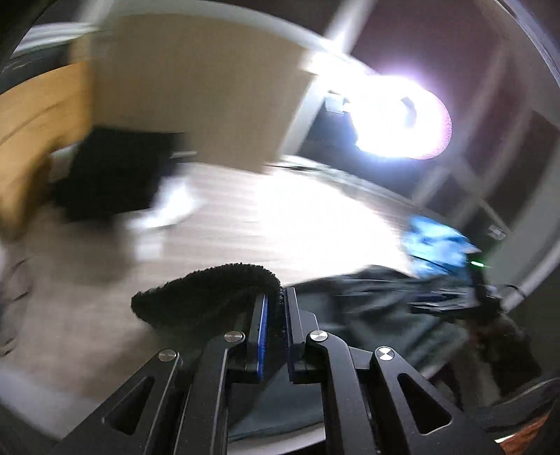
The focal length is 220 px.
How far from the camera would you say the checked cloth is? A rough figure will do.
No checked cloth visible

What is the depth value of the spot at pixel (302, 90)? A rough figure will do.
46 centimetres

The bright lamp glare is how far from the camera? A rough figure will do.
53 centimetres

For this image, determine the depth of the spot at pixel (169, 277). A rough figure will do.
26 centimetres

